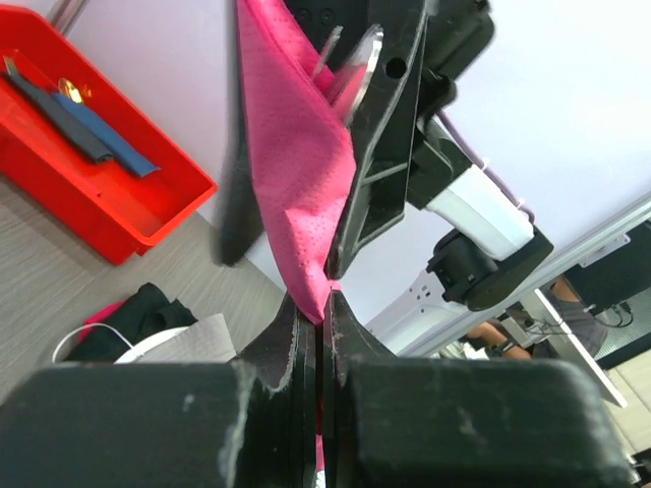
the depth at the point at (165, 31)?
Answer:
740 mm
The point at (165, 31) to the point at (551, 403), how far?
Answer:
881 mm
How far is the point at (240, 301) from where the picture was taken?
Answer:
749 mm
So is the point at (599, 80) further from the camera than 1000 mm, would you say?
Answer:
No
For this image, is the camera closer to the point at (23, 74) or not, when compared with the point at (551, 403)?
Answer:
No
